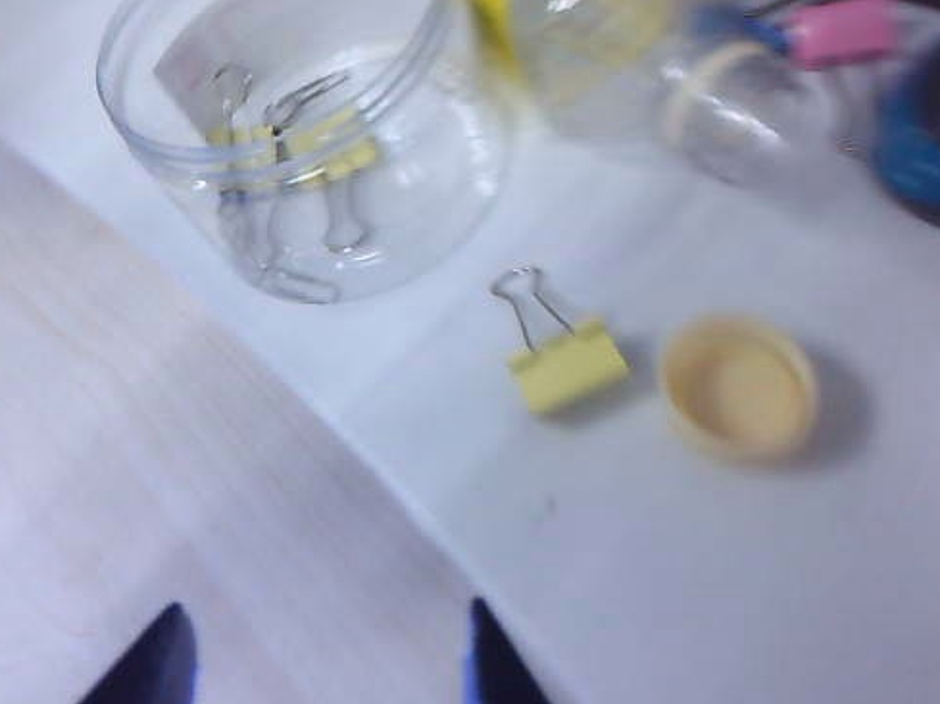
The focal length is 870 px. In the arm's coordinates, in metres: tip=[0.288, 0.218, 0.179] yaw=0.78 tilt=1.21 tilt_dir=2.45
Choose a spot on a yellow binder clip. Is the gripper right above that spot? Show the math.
Yellow binder clip: at (556, 372)
Where the gripper would land: below the image
Offset right in the image ≈ 0.018 m
Offset up in the image ≈ 0.079 m
Image right, in the arm's axes = (cos(yaw), sin(yaw)) = (cos(0.78), sin(0.78)) = (0.711, 0.703)
Image up, in the arm's axes = (-sin(yaw), cos(yaw)) = (-0.703, 0.711)
Move = offset right · image right + offset up · image up = 0.018 · (0.711, 0.703) + 0.079 · (-0.703, 0.711) = (-0.043, 0.069) m
New position = tip + move = (0.288, 0.218) + (-0.043, 0.069) = (0.245, 0.287) m
Distance to move = √((-0.043)² + 0.069²) = 0.081 m
Lined up (within 0.02 m)? 0.081 ≥ 0.02, so no
